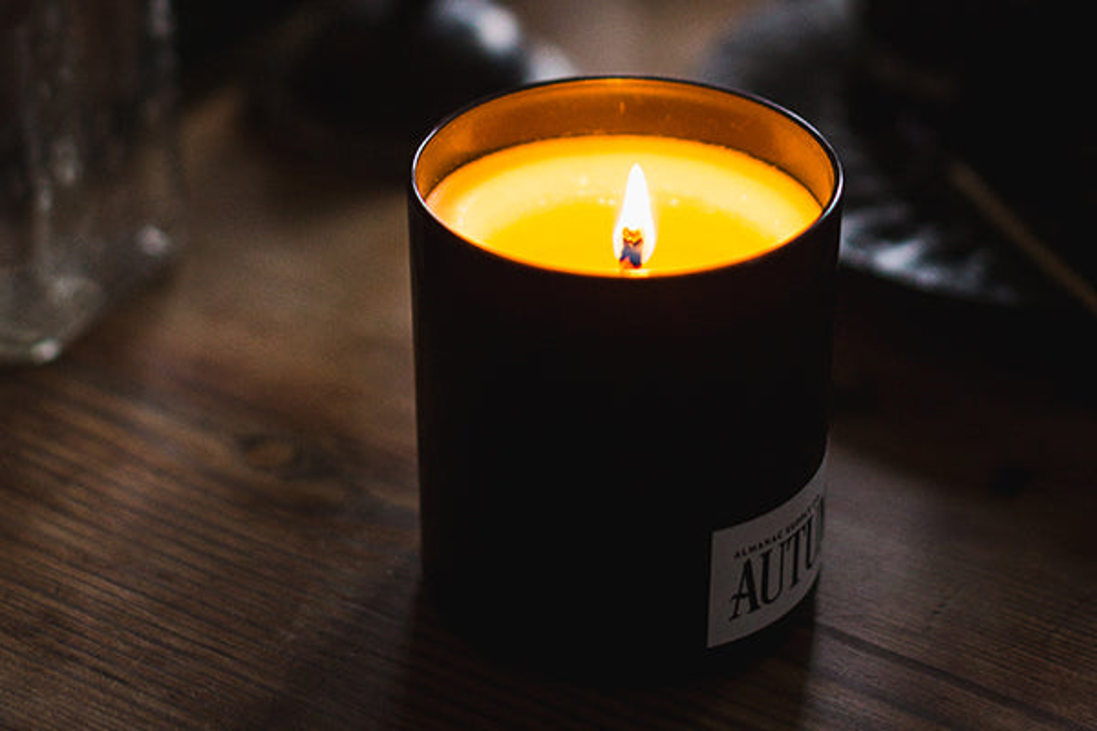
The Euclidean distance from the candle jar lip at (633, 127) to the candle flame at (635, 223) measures 1.1 inches.
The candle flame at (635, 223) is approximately 0.3 inches in width.
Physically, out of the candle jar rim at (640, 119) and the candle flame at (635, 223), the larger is the candle jar rim.
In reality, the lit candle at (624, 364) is 3.0 inches wide.
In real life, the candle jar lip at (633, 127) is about 3.1 inches long.
